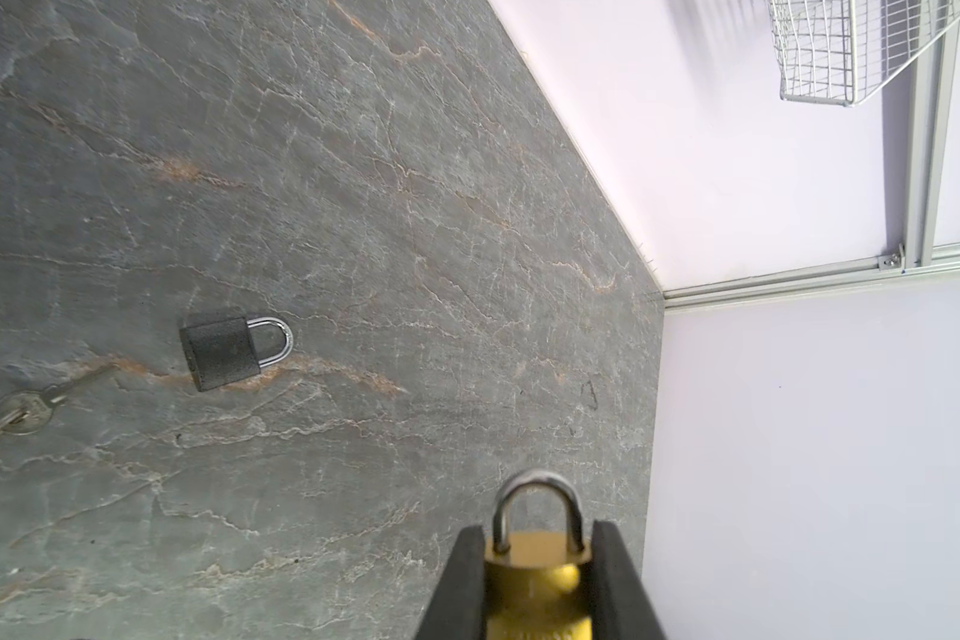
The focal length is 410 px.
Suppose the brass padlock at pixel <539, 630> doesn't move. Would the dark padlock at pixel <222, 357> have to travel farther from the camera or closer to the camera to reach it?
Closer.
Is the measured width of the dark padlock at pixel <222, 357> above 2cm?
Yes.
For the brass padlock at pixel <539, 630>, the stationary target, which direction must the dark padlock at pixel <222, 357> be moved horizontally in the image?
Right.
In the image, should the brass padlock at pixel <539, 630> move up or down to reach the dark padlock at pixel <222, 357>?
Up.
